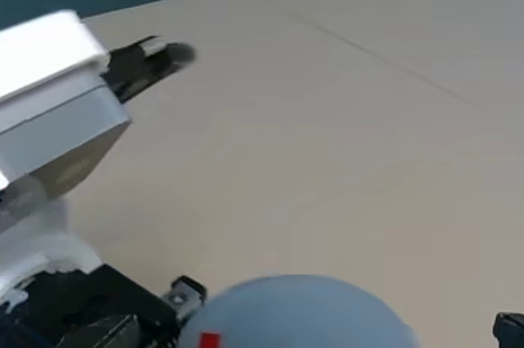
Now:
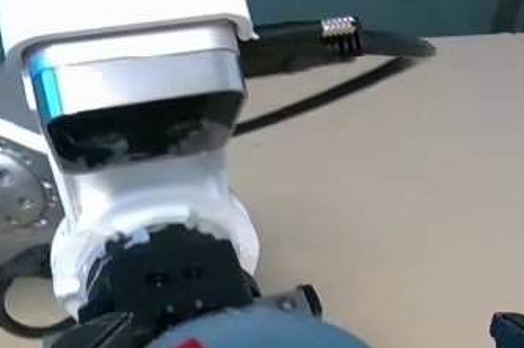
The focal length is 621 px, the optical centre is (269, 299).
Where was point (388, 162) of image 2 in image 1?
[161, 133]
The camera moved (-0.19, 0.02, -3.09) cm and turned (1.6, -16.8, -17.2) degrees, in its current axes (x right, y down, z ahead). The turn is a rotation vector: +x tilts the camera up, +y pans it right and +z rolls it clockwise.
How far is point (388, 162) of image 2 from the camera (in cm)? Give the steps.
Match in image 1: (161, 133)
Lens distortion: small
Corrected for the turn = (161, 133) rotated by (-1.6, 16.8, 17.2) degrees = (393, 154)
Disparity in y = 154 - 162 = -8 px, too small to triangulate
Depth by eye: about 51.6 cm
